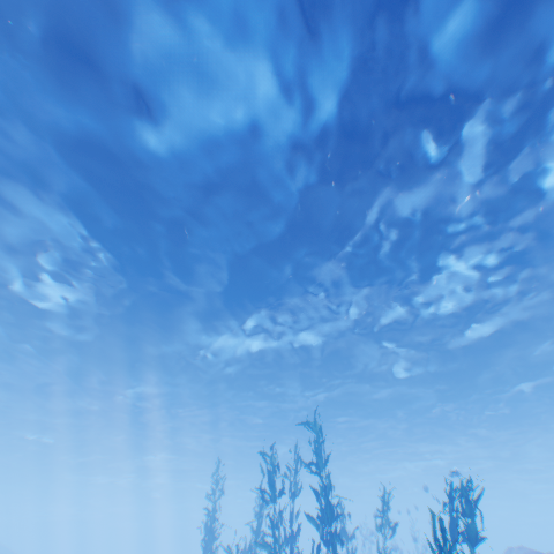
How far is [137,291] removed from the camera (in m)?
15.5

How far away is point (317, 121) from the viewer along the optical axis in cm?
960

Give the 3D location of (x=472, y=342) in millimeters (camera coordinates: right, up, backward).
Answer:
(9561, -3204, -17066)

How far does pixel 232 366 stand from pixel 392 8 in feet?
55.7

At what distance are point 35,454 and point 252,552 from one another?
108ft

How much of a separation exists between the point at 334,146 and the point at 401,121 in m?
1.78

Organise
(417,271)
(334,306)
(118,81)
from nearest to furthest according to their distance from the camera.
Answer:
(118,81)
(417,271)
(334,306)

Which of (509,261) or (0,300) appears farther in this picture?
(0,300)

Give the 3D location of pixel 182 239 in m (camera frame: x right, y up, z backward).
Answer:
(-3.16, 1.23, -13.11)

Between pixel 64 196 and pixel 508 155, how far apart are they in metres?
13.0

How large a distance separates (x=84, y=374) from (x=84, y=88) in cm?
1730

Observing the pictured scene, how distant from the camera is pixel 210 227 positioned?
1261 cm

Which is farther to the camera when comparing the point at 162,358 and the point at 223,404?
the point at 223,404

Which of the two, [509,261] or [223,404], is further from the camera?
[223,404]

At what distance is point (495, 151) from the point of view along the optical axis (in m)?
9.77

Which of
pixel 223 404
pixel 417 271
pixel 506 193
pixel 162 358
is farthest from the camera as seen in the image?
pixel 223 404

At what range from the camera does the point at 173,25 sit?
8.36 meters

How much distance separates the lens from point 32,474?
44.0 metres

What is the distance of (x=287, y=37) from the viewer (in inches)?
326

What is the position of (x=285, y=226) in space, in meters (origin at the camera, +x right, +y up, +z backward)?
(0.34, 1.61, -12.34)

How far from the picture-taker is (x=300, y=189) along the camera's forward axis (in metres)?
11.2

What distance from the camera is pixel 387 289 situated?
1443cm

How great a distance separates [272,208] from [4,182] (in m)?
7.92
